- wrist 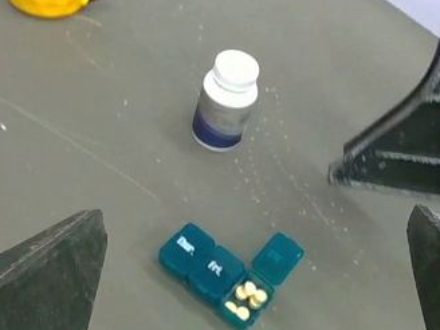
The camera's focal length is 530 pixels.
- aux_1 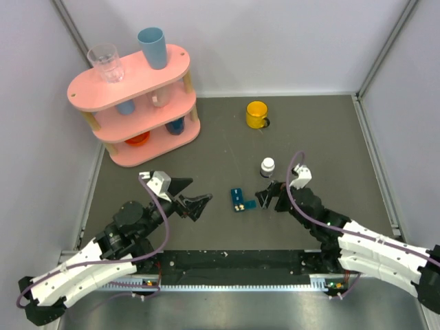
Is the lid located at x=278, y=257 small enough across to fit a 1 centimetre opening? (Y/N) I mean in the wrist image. N
